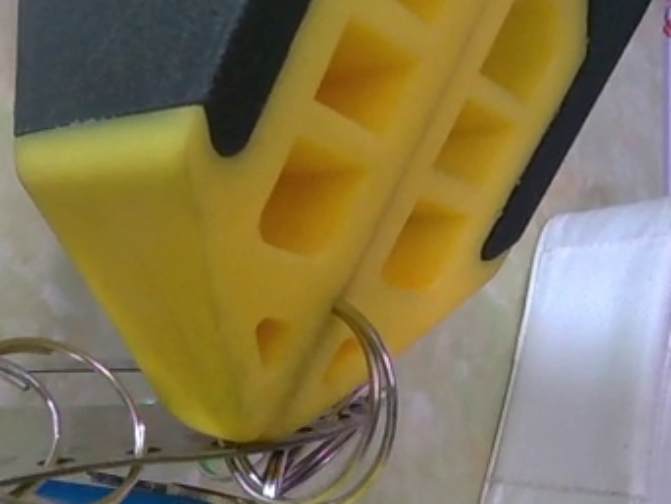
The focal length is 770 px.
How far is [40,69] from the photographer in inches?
3.13

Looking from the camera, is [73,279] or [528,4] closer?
[528,4]

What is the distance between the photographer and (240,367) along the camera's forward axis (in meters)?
0.076

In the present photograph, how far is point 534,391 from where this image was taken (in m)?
0.454

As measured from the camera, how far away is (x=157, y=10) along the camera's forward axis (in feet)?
0.218

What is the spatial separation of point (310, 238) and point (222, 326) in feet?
0.042

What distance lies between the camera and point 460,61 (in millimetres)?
80

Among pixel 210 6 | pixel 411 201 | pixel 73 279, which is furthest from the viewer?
pixel 73 279

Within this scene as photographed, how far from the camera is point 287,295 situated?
0.076m

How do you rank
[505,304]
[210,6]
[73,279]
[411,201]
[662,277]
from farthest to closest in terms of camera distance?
[505,304]
[662,277]
[73,279]
[411,201]
[210,6]

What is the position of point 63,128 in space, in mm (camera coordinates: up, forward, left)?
(12, 74, 27)

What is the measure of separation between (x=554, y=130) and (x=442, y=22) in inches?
1.15

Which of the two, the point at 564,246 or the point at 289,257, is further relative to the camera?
the point at 564,246

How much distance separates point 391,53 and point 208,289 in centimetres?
2.8

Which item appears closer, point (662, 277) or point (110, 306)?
point (110, 306)

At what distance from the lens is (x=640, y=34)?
2.309ft

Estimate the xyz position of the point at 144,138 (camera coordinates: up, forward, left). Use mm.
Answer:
(10, 64, 16)

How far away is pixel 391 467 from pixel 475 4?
33.6 cm

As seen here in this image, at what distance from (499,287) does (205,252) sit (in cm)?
42.6

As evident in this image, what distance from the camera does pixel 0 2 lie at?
0.855ft

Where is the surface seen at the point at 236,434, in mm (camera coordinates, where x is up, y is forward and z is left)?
(-20, 83, 11)

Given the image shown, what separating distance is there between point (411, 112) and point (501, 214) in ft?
0.085

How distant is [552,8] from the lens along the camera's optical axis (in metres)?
0.087
